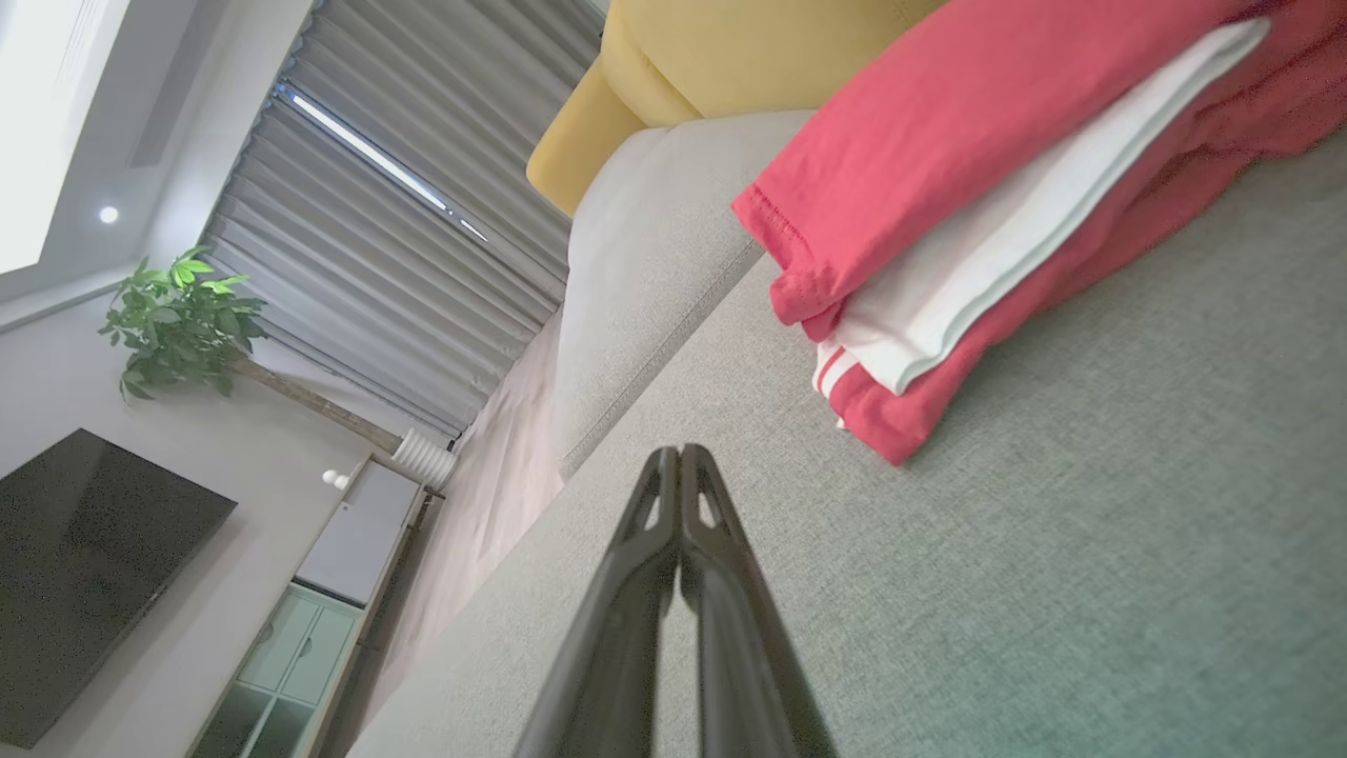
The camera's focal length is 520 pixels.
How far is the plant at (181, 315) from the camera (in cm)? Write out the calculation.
Real size ≈ 67.2 cm
Endpoints: (179, 257), (184, 382)
Apparent size = √((184 − 179)² + (382 − 257)²) = 125 px
Depth = focal length × real size / apparent size = 520 × 67.2 / 125 = 279.6 cm
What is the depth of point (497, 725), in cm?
28.6
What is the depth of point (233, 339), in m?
2.790
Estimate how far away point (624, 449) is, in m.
0.372
